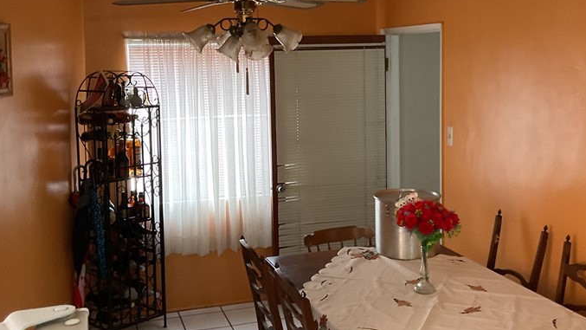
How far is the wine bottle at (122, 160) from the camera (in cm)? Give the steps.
Opposite edges: (121, 145), (123, 179)
Actual span ≈ 23.2 cm
Span in the image = √((123 − 121)² + (179 − 145)²) = 34 px
Focal length ≈ 740 px
Depth = focal length × actual span ÷ span in the image = 740 × 23.2 ÷ 34 = 504.9 cm
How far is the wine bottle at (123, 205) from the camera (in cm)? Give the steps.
Opposite edges: (123, 189), (122, 219)
Actual span ≈ 20.4 cm
Span in the image = √((123 − 122)² + (219 − 189)²) = 30 px
Depth = focal length × actual span ÷ span in the image = 740 × 20.4 ÷ 30 = 503.2 cm
